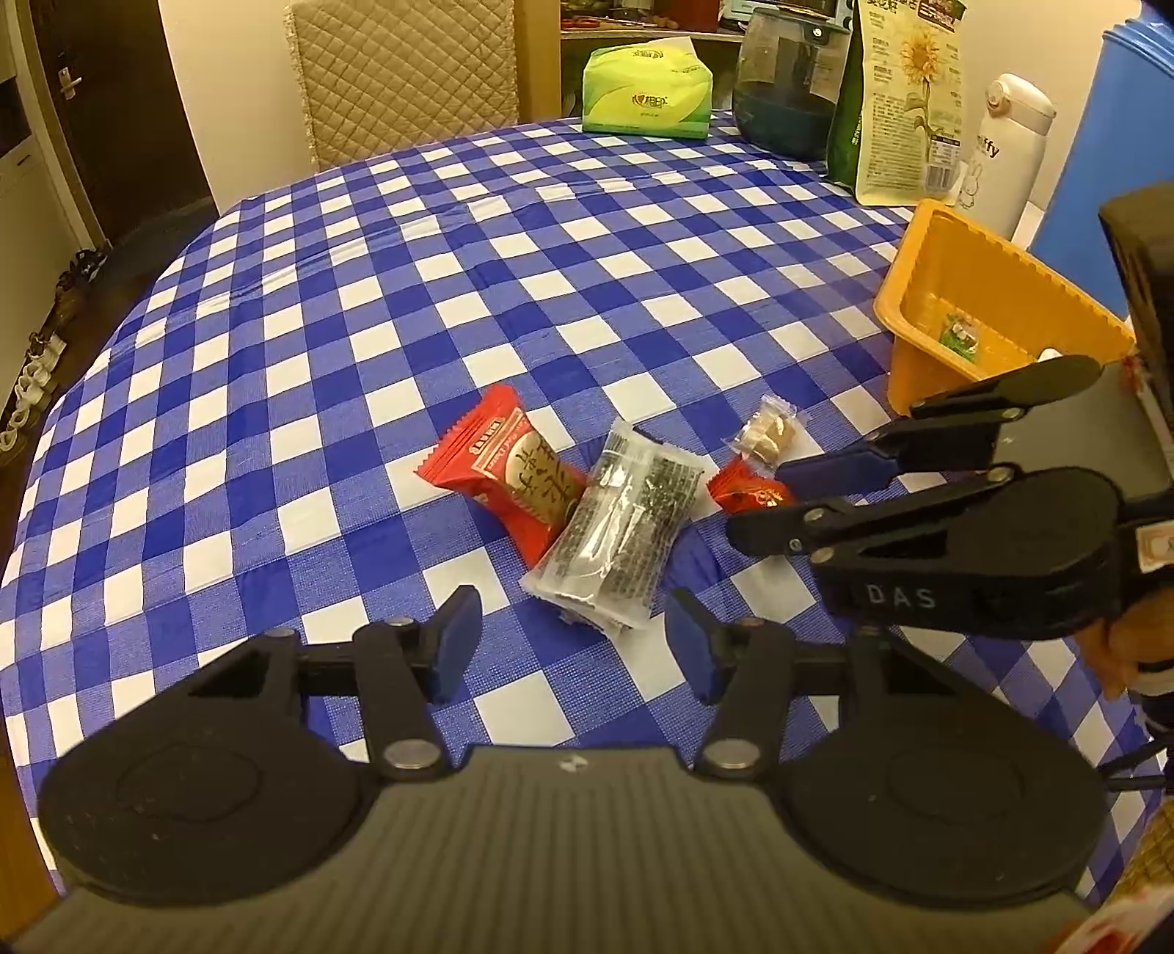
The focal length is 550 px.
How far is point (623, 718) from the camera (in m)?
0.181
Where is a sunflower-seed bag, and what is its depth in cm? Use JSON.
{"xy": [899, 96], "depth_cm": 37.3}
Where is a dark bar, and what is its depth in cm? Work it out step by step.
Pixel: (621, 533)
Endpoints: (578, 505), (668, 553)
Span in pixels = sqrt((668 - 578)^2 + (553 - 505)^2) = 102 px
Actual span ≈ 3.9 cm
Distance = focal length * actual span / span in pixels = 550 * 3.9 / 102 = 21.0 cm
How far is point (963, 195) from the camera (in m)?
0.376
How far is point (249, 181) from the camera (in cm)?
103.0
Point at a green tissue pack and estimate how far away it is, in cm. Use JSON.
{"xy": [646, 92], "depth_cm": 46.0}
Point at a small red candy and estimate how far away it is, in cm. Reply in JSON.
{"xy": [749, 490], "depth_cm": 20.9}
